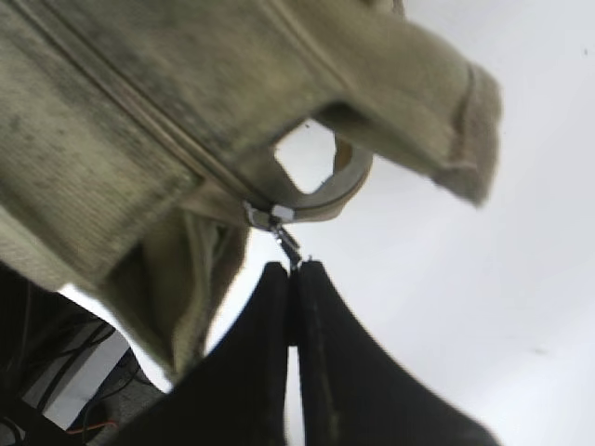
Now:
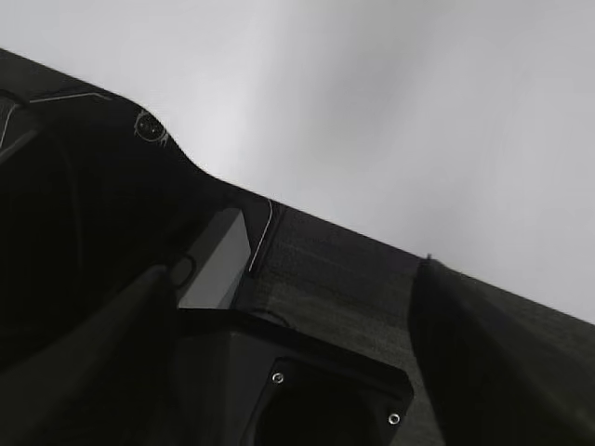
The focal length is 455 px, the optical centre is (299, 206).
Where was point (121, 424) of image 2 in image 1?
on the gripper
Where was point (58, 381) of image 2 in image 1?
on the gripper
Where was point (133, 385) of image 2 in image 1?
on the gripper
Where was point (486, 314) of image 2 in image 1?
on the gripper
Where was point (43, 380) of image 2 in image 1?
on the gripper
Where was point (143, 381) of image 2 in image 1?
on the gripper
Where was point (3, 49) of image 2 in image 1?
out of view
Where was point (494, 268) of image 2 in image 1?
out of view
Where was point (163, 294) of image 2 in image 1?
on the gripper
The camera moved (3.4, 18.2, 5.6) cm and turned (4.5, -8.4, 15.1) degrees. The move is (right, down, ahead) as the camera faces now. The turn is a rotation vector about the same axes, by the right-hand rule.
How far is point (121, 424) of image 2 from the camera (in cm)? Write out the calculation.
Same point in image 1: it moves with the camera, so can't triangulate
Estimated depth ≈ 8.6 cm
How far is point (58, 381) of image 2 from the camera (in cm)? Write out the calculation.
Same point in image 1: it moves with the camera, so can't triangulate
Estimated depth ≈ 7.1 cm
